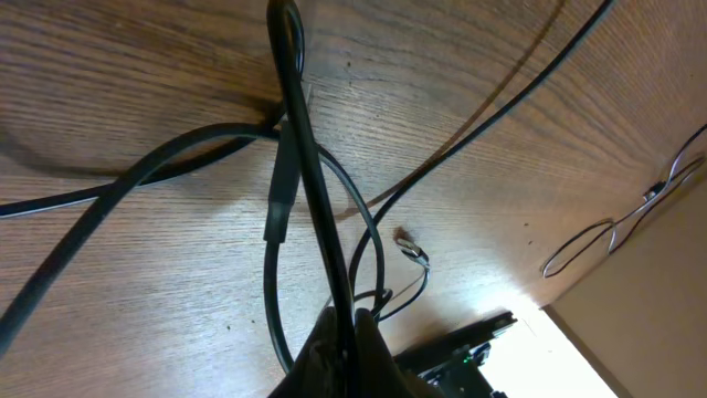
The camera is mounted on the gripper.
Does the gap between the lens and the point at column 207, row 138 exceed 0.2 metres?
nope
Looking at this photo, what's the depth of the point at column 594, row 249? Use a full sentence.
In camera coordinates, the point at column 594, row 249 has a depth of 0.631 metres.
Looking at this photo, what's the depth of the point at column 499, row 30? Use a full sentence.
The point at column 499, row 30 is at a depth of 0.144 metres.
